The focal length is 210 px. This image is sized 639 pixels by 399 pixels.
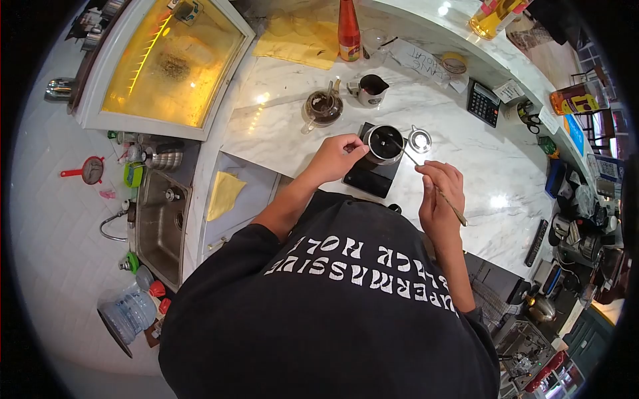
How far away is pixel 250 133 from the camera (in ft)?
1.939

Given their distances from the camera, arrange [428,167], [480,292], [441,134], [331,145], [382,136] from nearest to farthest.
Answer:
[428,167] < [331,145] < [382,136] < [441,134] < [480,292]

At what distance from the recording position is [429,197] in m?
0.271

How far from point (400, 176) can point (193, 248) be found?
0.801m

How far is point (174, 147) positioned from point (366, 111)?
0.678 meters

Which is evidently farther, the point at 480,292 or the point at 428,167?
the point at 480,292

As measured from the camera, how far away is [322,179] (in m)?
0.377

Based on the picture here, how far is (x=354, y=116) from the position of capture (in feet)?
1.795

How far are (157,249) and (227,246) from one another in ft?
3.280

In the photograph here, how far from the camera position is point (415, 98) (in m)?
0.513

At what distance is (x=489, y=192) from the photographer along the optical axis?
0.530m

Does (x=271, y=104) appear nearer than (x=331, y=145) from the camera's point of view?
No

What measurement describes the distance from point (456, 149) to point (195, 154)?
0.868m

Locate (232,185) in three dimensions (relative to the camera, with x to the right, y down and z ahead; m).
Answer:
(-0.357, -0.084, 0.742)

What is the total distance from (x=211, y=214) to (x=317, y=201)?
424mm

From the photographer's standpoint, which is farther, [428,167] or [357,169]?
[357,169]

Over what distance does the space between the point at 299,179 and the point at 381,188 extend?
26.6 cm

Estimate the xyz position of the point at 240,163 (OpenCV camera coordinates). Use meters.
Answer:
(-0.347, -0.179, 0.785)

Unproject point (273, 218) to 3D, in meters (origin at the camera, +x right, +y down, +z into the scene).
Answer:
(-0.096, 0.022, 0.379)

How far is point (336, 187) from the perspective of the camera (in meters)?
0.589

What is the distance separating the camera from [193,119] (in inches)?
19.43

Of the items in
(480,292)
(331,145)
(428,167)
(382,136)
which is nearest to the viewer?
(428,167)

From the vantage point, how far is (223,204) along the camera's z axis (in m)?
0.734
